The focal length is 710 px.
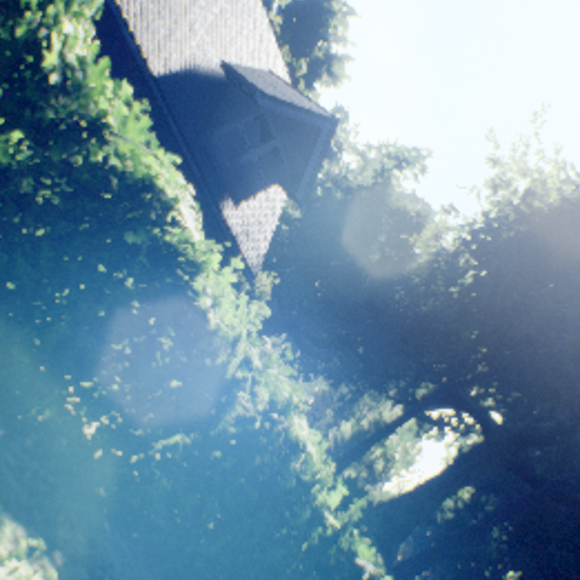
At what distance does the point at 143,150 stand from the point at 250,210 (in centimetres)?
1337

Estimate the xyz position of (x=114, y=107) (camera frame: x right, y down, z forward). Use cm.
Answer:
(-149, -155, 605)

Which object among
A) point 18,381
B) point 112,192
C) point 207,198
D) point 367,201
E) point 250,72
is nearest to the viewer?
point 112,192

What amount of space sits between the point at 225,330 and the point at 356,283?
56.4 meters

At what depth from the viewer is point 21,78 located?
5130 mm

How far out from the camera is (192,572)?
8.73 meters

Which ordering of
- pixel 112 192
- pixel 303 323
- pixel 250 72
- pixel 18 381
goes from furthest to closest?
pixel 303 323
pixel 250 72
pixel 18 381
pixel 112 192

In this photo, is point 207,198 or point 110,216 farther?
point 207,198

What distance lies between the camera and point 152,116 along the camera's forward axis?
1579 centimetres

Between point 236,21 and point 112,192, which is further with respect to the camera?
point 236,21

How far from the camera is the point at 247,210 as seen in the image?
18776 millimetres

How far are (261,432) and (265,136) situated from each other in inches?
513

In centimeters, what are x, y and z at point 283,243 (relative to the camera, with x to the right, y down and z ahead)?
(-65, -459, 6929)

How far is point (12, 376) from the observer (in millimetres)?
6305

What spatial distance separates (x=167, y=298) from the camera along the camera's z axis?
6.31 meters

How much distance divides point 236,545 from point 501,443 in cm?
3724

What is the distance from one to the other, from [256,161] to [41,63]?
41.2 ft

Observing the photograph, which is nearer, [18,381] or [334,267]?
[18,381]

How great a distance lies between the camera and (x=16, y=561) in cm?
490

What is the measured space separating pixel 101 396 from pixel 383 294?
52819 millimetres

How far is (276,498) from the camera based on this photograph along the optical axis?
27.7ft

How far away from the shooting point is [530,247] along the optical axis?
4438 centimetres

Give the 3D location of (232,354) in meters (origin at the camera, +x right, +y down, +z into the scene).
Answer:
(-0.59, 0.66, 7.32)
